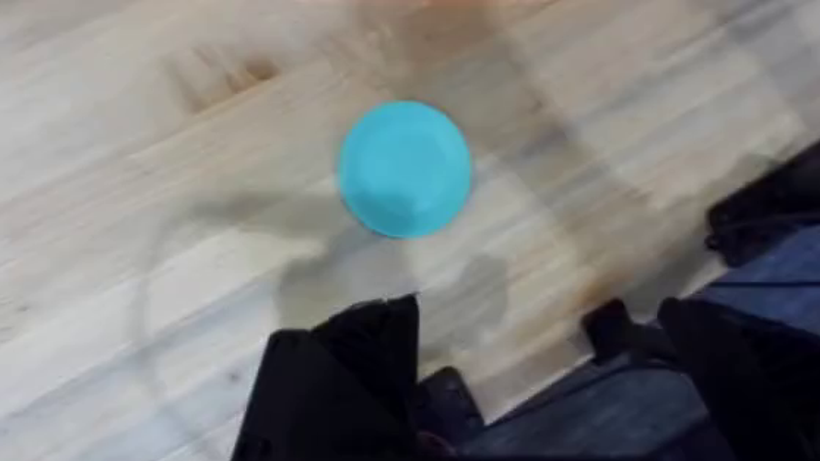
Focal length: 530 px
**How wide is the blue plate, for grasping purposes? Answer in centimetres. Number only.**
11.4

